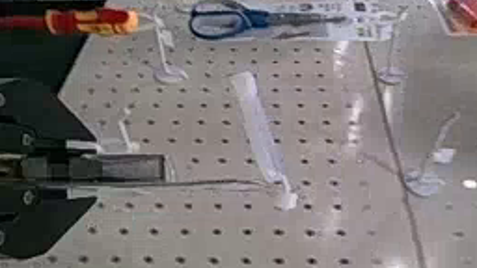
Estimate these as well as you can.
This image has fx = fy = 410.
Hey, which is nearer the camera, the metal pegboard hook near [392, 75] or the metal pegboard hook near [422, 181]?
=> the metal pegboard hook near [422, 181]
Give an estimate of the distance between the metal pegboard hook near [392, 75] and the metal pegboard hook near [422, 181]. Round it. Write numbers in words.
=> seventeen centimetres
